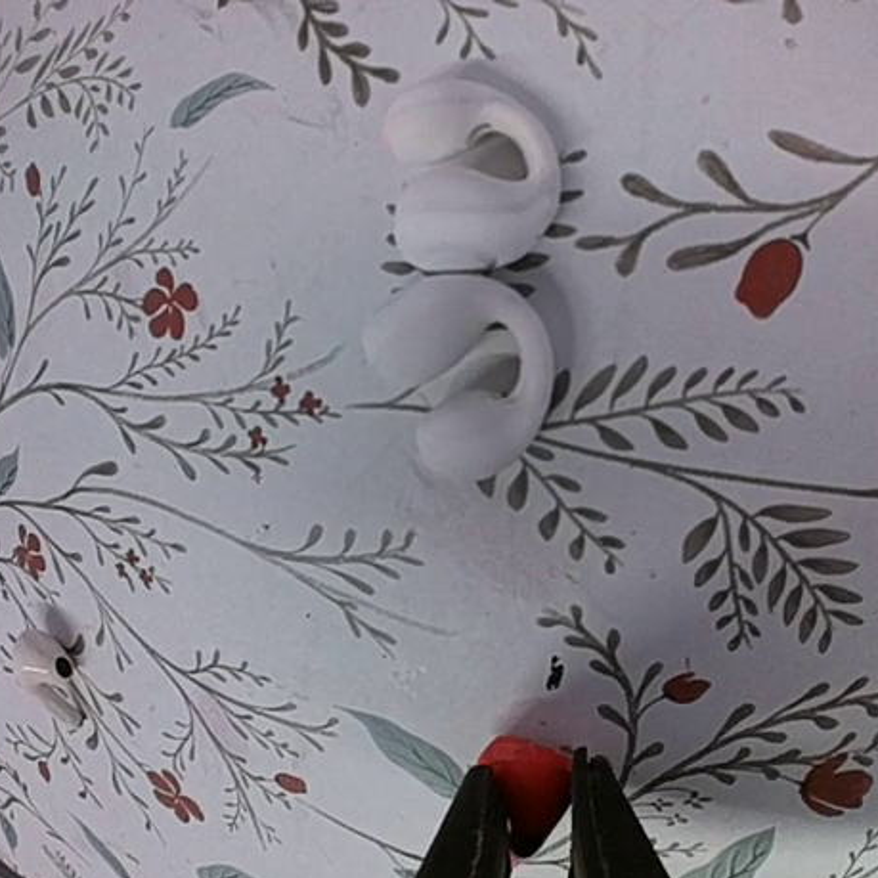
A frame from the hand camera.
L/R of the white earbud at x=439, y=316 w.r.t. gripper	left
the white earbud at x=439, y=316 distance along gripper axis	17 mm
the white earbud at x=439, y=316 vertical displacement from fingertip boresight, wrist camera	up 69 mm
